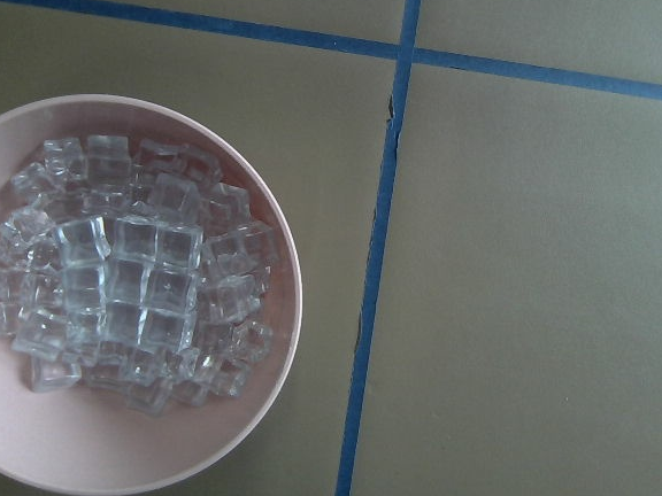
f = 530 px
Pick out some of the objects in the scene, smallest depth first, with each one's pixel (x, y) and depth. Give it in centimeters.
- clear plastic cube: [64, 160]; 29.8 cm
- clear plastic cube: [83, 240]; 30.3 cm
- clear plastic cube: [202, 168]; 30.4 cm
- clear plastic cube: [126, 278]; 30.5 cm
- clear plastic cube: [83, 285]; 30.5 cm
- clear plastic cube: [135, 235]; 30.5 cm
- clear plastic cube: [152, 156]; 30.5 cm
- clear plastic cube: [176, 199]; 30.5 cm
- clear plastic cube: [125, 322]; 30.6 cm
- clear plastic cube: [177, 246]; 30.6 cm
- clear plastic cube: [171, 289]; 30.6 cm
- clear plastic cube: [226, 207]; 30.7 cm
- clear plastic cube: [161, 328]; 30.7 cm
- clear plastic cube: [41, 335]; 30.8 cm
- clear plastic cube: [46, 376]; 31.2 cm
- clear plastic cube: [251, 340]; 31.7 cm
- clear plastic cube: [231, 376]; 31.7 cm
- clear plastic cube: [152, 398]; 32.2 cm

